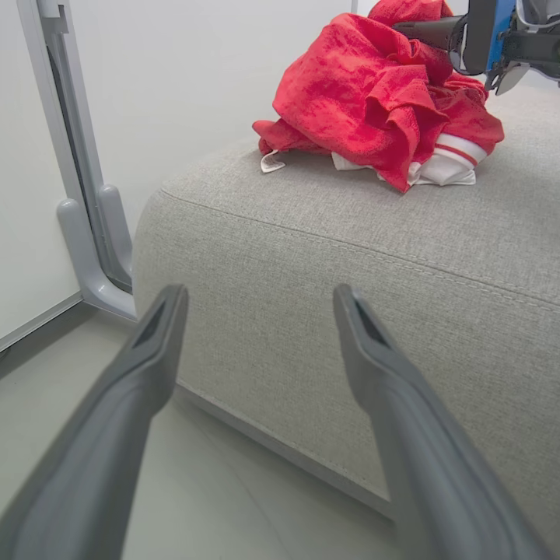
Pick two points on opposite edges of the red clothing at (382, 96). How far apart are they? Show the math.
Actual span ≈ 17.3 cm
Edges: (275, 96), (487, 96)
Span in pixels = 487 − 275 = 212 px
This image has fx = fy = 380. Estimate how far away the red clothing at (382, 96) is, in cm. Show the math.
Depth = focal length × actual span ÷ span in pixels = 380 × 17.3 ÷ 212 = 31.0 cm
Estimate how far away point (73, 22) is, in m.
0.526
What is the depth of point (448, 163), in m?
0.297
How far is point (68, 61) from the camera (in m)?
0.539
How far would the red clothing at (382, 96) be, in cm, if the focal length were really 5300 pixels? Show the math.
Depth = focal length × actual span ÷ span in pixels = 5300 × 17.3 ÷ 212 = 432.5 cm
